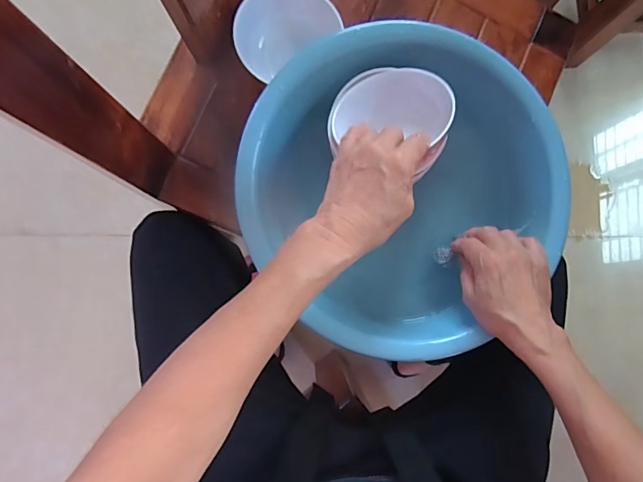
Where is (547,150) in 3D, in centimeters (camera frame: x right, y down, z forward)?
(22.9, -9.2, 42.3)

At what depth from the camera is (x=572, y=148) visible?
1010mm

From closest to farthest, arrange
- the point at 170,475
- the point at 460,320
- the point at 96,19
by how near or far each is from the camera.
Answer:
the point at 170,475 < the point at 460,320 < the point at 96,19

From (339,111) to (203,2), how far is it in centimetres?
16.5

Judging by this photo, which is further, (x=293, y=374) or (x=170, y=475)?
(x=293, y=374)

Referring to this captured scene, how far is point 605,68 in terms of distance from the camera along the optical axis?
941 millimetres

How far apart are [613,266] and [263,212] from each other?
926 mm

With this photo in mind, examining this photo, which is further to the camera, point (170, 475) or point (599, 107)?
point (599, 107)

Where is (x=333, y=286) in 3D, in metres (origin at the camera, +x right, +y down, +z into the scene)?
(0.017, 0.052, 0.490)

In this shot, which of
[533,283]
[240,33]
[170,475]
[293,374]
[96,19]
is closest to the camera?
[170,475]

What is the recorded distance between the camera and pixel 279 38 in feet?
1.721

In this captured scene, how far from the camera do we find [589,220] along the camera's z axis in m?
0.963

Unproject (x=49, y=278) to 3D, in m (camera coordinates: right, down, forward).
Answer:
(-0.529, 0.077, 0.931)

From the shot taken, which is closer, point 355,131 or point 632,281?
point 355,131

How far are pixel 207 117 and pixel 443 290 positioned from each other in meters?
0.342

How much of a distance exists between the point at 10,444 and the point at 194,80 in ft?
2.857

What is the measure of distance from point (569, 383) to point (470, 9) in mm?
469

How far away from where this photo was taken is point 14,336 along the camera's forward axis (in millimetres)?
937

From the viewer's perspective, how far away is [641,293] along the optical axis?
96.3 cm

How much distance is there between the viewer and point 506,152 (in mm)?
456

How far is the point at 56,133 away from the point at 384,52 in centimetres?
28.9

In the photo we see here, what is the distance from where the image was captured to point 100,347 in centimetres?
95.6

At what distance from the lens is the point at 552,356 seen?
339mm
